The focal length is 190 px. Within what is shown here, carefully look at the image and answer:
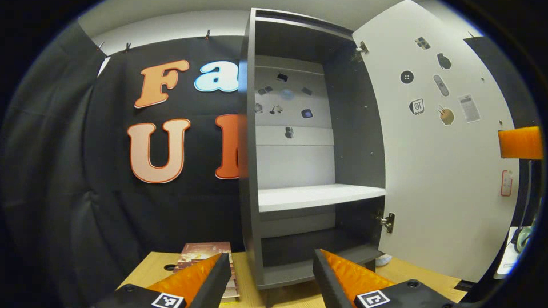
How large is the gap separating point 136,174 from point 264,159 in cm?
57.8

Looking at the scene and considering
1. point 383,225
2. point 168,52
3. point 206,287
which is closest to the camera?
point 206,287

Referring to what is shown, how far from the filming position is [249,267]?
545 mm

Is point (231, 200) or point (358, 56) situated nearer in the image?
point (358, 56)

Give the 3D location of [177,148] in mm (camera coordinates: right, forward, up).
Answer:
(-407, 699, 36)

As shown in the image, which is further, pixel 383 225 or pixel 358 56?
pixel 358 56

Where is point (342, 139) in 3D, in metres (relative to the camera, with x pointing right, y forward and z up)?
(0.251, 0.643, 0.067)

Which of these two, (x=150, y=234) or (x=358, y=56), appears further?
(x=150, y=234)

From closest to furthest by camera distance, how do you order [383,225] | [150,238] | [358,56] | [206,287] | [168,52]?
[206,287] < [383,225] < [358,56] < [150,238] < [168,52]

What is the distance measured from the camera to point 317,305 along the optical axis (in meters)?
0.312

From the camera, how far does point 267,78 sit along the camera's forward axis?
0.671 metres

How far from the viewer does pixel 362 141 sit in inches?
21.13

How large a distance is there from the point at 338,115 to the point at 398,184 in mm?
389

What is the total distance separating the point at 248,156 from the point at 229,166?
17.55 inches

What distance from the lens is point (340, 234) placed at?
1.787 feet

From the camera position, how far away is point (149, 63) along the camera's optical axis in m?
0.719

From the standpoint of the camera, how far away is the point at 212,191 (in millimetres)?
718

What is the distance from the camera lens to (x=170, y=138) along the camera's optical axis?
69.5 cm

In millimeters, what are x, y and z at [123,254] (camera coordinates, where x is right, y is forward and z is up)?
(-738, 527, -529)

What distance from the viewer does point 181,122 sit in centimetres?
71.4

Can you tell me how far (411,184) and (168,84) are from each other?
3.395 ft

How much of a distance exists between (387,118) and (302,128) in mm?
319

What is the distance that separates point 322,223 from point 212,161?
1.705 feet
